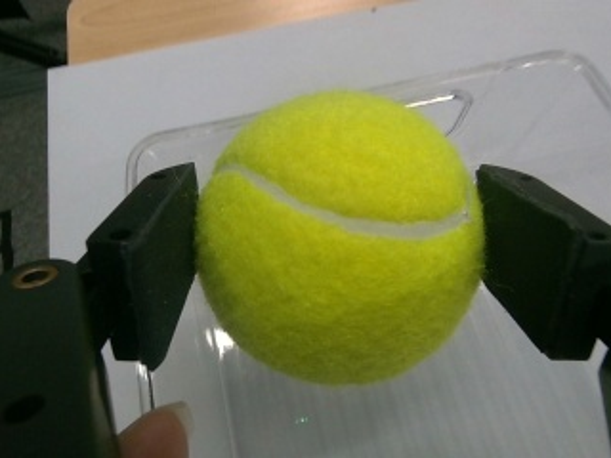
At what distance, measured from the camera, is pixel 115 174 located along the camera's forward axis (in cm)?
21.6

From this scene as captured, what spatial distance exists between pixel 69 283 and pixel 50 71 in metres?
0.24

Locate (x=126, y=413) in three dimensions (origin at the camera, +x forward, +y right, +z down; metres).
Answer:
(0.162, -0.070, 0.072)

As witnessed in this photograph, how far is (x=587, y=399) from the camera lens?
16.1 centimetres

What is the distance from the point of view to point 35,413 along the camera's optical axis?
50 mm

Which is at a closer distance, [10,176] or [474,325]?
[474,325]

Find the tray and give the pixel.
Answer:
[564,86]

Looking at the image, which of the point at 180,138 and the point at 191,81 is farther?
the point at 191,81

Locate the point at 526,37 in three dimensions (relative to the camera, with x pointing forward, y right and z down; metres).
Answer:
(0.243, 0.131, -0.114)

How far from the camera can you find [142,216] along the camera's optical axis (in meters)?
0.08

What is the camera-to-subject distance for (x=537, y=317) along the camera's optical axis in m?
0.08

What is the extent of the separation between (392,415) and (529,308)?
0.316 ft

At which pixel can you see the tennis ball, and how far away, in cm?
(338, 233), 6.5 cm

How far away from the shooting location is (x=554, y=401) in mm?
161

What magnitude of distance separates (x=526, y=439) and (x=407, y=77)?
0.18m

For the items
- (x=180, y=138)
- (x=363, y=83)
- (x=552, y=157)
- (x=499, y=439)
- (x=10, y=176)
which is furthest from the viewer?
(x=10, y=176)

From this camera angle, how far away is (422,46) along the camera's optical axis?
0.793 feet

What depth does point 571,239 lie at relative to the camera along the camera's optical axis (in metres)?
0.07

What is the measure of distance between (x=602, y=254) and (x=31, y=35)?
1.53 meters
